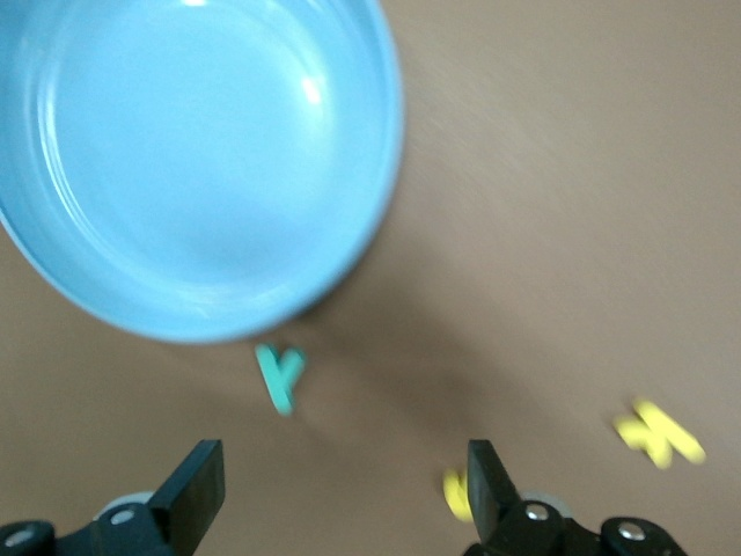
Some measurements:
1. In order to align with the blue plate seen at column 198, row 151, should the arm translate left or right? Reply in plain English.
Confirmed: left.
2. Estimate the vertical offset, in the gripper frame, from the end-effector axis to the blue plate seen at column 198, row 151. Reply in plain English.
Around 121 millimeters up, I think.
3. would 100 millimeters of forward travel leave the gripper short of the blue plate seen at column 198, row 151
No.
